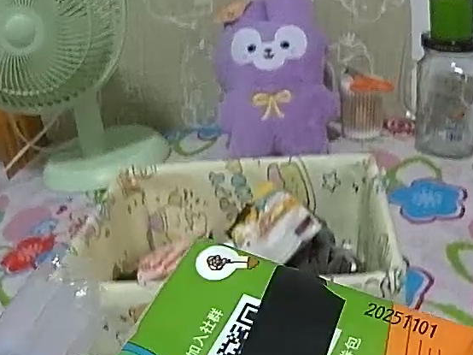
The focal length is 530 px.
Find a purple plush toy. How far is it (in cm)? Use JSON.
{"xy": [277, 105], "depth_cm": 58.5}
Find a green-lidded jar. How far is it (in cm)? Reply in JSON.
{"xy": [448, 67], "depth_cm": 54.0}
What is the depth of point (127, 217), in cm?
38.3
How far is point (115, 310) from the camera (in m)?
0.267
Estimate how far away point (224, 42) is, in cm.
61.7
